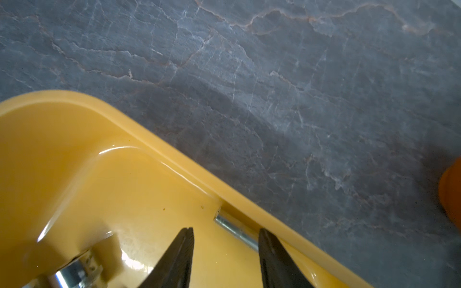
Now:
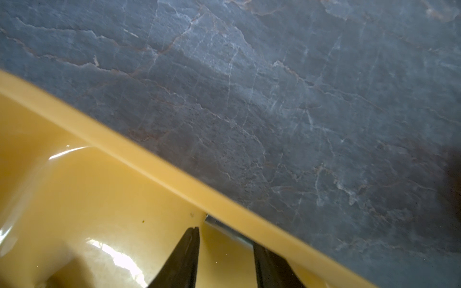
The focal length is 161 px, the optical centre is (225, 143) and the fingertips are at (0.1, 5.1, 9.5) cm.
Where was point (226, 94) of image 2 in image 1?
[231, 98]
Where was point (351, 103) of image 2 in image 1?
[336, 105]
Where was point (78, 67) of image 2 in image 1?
[117, 78]
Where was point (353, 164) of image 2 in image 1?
[338, 155]
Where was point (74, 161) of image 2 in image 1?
[115, 156]
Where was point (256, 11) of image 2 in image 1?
[256, 32]
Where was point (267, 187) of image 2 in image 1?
[264, 173]
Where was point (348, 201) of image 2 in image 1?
[334, 186]
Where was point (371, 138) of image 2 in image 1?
[354, 134]
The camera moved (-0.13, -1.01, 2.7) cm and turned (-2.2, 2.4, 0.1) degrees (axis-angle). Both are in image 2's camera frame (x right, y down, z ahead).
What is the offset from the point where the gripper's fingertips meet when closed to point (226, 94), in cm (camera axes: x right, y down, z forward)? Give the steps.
Match in image 1: (231, 98)
Lens distortion: small
Corrected for the turn = (231, 98) rotated by (2.2, -2.4, -0.1) degrees = (224, 91)
Parallax in y = 91 - 94 = -3 px, too small to triangulate
Depth: about 11.8 cm
Right of the camera: about 0.1 cm
Down from the camera: about -3.3 cm
Offset = (right, down, depth) - fingertips = (0.1, -3.3, 11.8) - (0.1, 5.1, 9.5) = (0.0, -8.4, 2.3) cm
Is that point where the fingertips would close? no
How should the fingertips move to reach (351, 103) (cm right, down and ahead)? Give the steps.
Match in image 1: (336, 105)
Lens distortion: small
Corrected for the turn = (336, 105) rotated by (2.2, -2.4, -0.1) degrees = (327, 99)
Parallax in x = 327 - 351 = -24 px
Pixels from centre = 327 - 225 = 102 px
Depth = (focal length * move right - pixels from centre * move ahead) / parallax = (161 * (-0.13) - 102 * 2.7) / (-24) = (-20.93 - 275.4) / (-24) = -296.33 / (-24) = 12.3 cm
Right of the camera: about 9.6 cm
Down from the camera: about -2.8 cm
Offset = (right, down, depth) - fingertips = (9.6, -2.8, 12.3) - (0.1, 5.1, 9.5) = (9.5, -7.9, 2.8) cm
Is that point where the fingertips would close? no
